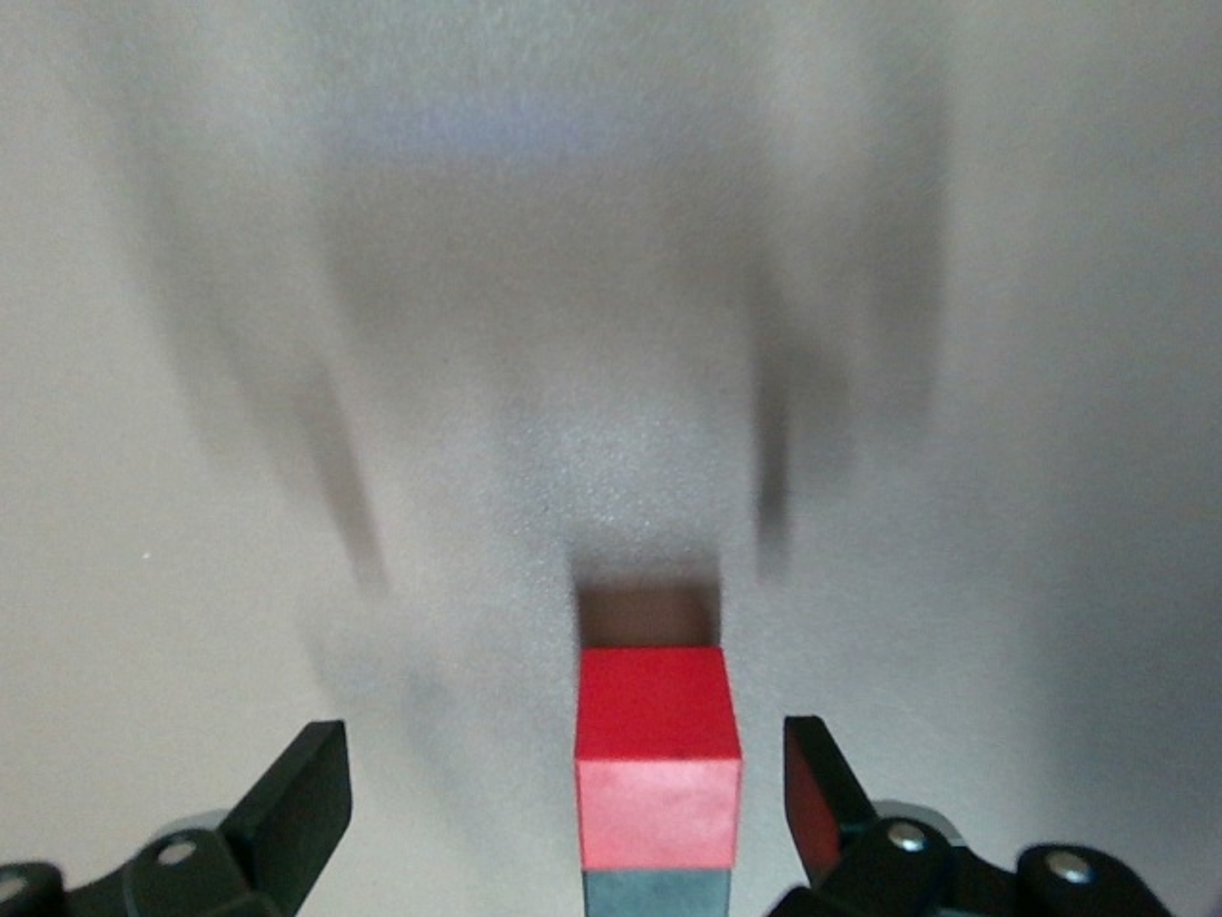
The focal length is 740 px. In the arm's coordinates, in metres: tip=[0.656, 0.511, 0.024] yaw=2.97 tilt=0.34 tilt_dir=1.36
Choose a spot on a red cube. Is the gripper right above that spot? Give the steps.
Red cube: at (655, 784)
Going straight down, the gripper lands at: (566, 730)
Offset right in the picture ≈ 0.019 m
Offset up in the picture ≈ 0.001 m
Picture right, in the arm's axes = (cos(yaw), sin(yaw)) = (cos(2.97), sin(2.97)) = (-0.985, 0.171)
Picture up, in the arm's axes = (-sin(yaw), cos(yaw)) = (-0.171, -0.985)
Move = offset right × picture right + offset up × picture up = 0.019 × (-0.985, 0.171) + 0.001 × (-0.171, -0.985) = (-0.019, 0.002) m
Goal = tip + move = (0.656, 0.511) + (-0.019, 0.002) = (0.637, 0.513) m
Distance to move = √((-0.019)² + 0.002²) = 0.019 m
Lined up (within 0.02 m)? 0.019 < 0.02, so yes
